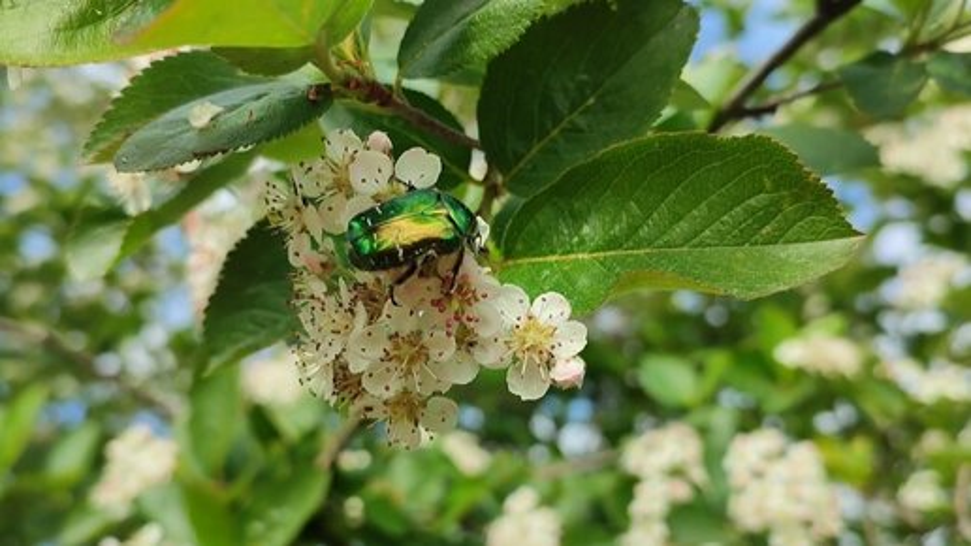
How far do you reckon the white flower @ (539, 339) is from the green leaf @ (680, 221)? -> approximately 1.0 inches
Which is farther from the spot the photo was taken from, the point at (879, 85) or the white flower @ (539, 339)? -> the point at (879, 85)
Tell me how far into the scene the iridescent green shell sits, measured from the camera. -> approximately 8.5 inches
Looking at this photo, what's the depth of the point at (606, 85)? -> approximately 9.8 inches
